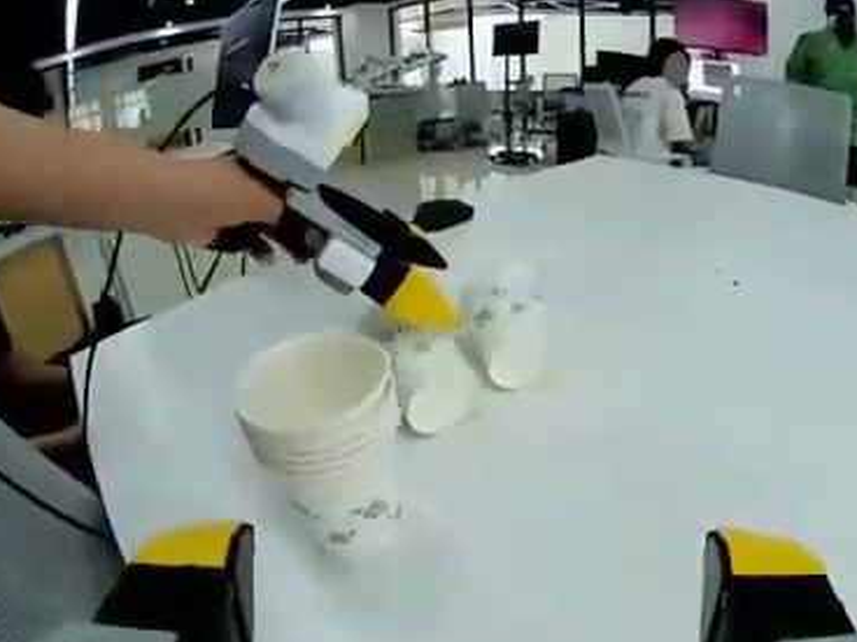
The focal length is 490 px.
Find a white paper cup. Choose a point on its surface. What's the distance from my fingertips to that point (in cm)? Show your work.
Where the fingertips would meet: at (516, 496), depth ≈ 12.8 cm
White paper cup: at (438, 387), depth ≈ 32.4 cm
Ahead = object depth - fingertip depth = 32.4 - 12.8 = 19.6 cm
Right of the fingertips ≈ -3.6 cm
Down from the fingertips ≈ 0.5 cm
Distance = √(ahead² + right² + down²) = √(19.6² + (-3.6)² + 0.5²) = 19.9 cm
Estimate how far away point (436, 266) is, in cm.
37.3
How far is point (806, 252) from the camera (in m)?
0.599
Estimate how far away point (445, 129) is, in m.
5.129
